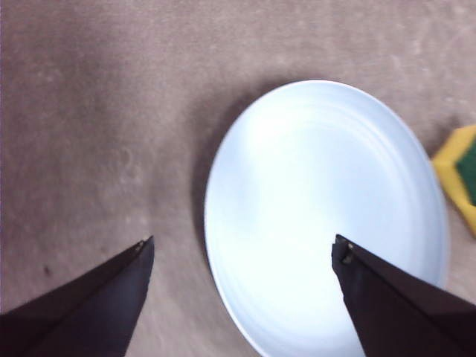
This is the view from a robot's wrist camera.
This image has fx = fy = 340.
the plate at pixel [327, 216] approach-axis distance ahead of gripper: 128 mm
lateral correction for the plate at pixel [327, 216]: right
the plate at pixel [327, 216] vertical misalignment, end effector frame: 46 mm down
